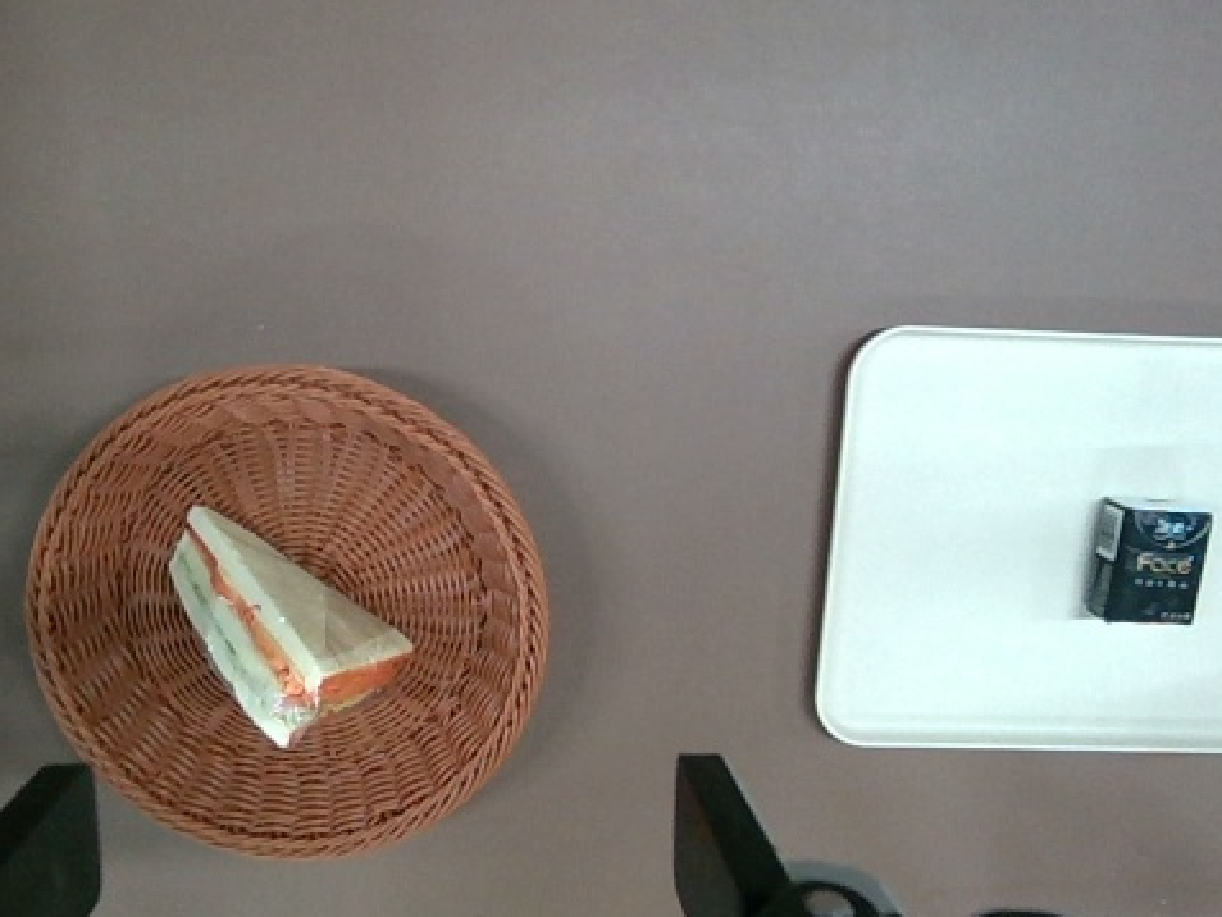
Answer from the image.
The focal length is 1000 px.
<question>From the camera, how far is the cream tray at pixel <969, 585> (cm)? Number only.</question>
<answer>61.5</answer>
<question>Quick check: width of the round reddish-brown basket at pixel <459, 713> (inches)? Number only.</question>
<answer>11.5</answer>
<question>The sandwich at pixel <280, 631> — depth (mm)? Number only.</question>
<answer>504</answer>
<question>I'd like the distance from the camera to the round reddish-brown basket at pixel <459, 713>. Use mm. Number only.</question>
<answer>597</answer>
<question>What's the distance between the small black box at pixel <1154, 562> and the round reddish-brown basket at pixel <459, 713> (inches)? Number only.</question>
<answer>16.6</answer>
